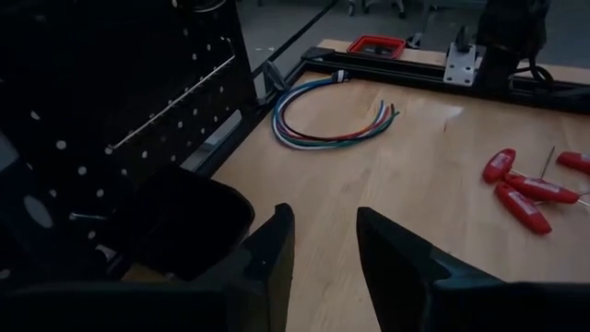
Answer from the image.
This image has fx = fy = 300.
Query: The peg board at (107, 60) within 0.1 m of the fingers' ends? True or false?
Result: false
